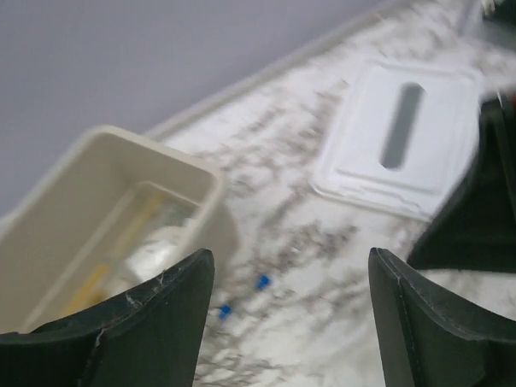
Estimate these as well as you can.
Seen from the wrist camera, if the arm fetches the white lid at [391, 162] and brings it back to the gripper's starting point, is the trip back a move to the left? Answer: yes
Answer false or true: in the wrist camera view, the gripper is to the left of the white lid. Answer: true
